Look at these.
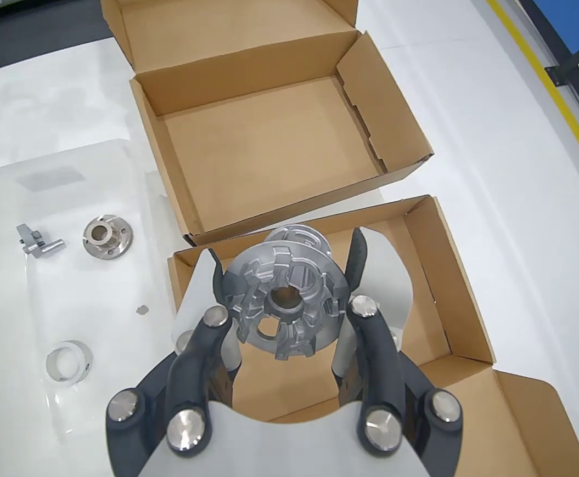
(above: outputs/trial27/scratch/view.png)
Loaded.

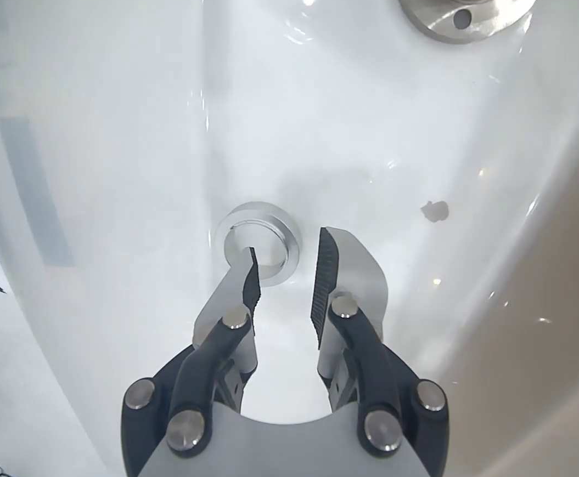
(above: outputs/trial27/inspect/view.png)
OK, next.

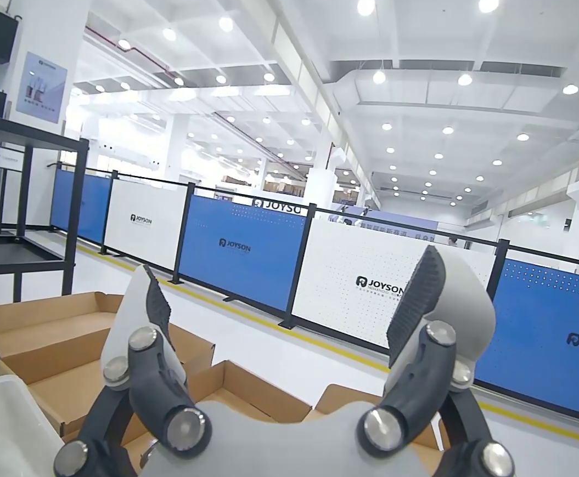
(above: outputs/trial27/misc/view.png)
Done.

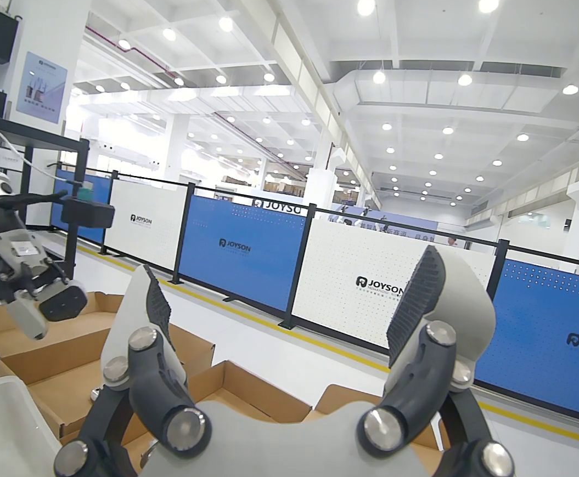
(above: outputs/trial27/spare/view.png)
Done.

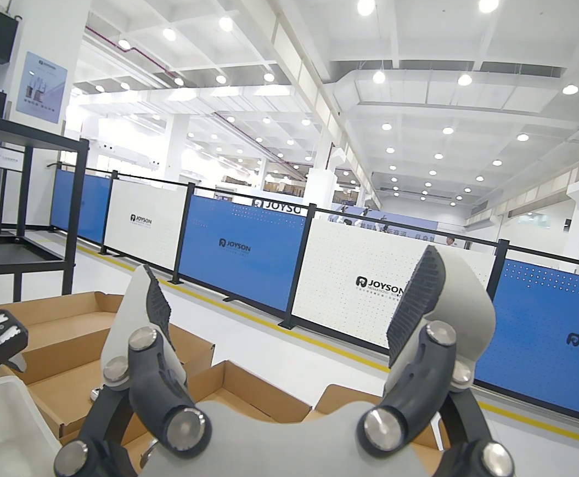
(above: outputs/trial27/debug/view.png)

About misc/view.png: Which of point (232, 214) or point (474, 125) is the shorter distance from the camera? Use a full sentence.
Of point (232, 214) and point (474, 125), the one in front from the camera's view is point (232, 214).

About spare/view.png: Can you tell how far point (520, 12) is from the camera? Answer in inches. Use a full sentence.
The z-distance from the camera to point (520, 12) is 90.9 inches.

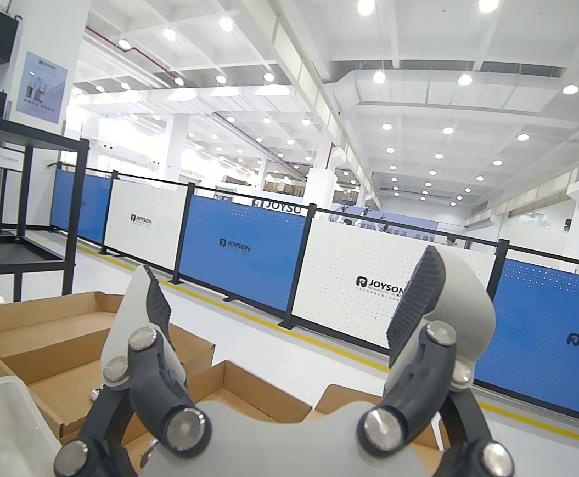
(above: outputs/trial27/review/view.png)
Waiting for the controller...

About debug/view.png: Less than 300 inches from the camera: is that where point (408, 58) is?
Yes.

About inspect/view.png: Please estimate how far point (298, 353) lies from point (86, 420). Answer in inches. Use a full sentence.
The segment joining point (298, 353) and point (86, 420) has a length of 12.3 inches.

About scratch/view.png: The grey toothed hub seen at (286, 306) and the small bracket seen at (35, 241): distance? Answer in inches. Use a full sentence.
The direct distance between the grey toothed hub seen at (286, 306) and the small bracket seen at (35, 241) works out to 13.8 inches.

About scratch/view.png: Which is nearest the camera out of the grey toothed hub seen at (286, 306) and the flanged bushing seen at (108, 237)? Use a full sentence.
Of the two, the grey toothed hub seen at (286, 306) and the flanged bushing seen at (108, 237), the one nearest the camera is the grey toothed hub.

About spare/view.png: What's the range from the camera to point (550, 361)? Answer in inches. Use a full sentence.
From the lens, point (550, 361) is about 56.4 inches away.

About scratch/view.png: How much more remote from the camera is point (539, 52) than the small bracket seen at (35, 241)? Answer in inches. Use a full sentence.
The extra depth of point (539, 52) over the small bracket seen at (35, 241) is 37.4 inches.

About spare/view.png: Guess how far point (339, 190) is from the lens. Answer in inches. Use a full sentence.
The range from the camera to point (339, 190) is 250.3 inches.

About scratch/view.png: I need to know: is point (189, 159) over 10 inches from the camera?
Yes.

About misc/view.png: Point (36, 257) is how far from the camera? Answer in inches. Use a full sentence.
The distance from the camera to point (36, 257) is 29.9 inches.

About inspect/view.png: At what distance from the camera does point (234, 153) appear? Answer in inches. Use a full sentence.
The camera depth at point (234, 153) is 5.7 inches.

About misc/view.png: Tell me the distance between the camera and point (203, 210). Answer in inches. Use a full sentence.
Point (203, 210) lies at roughly 97.7 inches from the camera.

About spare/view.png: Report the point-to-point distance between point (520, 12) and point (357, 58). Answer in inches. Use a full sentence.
The distance of point (520, 12) from point (357, 58) is about 74.4 inches.

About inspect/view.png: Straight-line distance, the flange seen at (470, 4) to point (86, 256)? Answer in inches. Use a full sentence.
The Euclidean distance from the flange seen at (470, 4) to point (86, 256) measures 10.3 inches.

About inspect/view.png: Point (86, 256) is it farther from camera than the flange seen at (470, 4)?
Yes.

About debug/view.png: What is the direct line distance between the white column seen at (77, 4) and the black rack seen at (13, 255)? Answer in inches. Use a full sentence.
A straight line from the white column seen at (77, 4) to the black rack seen at (13, 255) would be 131.1 inches long.

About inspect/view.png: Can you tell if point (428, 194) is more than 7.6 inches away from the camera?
No.

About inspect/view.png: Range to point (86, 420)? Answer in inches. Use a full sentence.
Measured from the camera, point (86, 420) is 12.4 inches away.

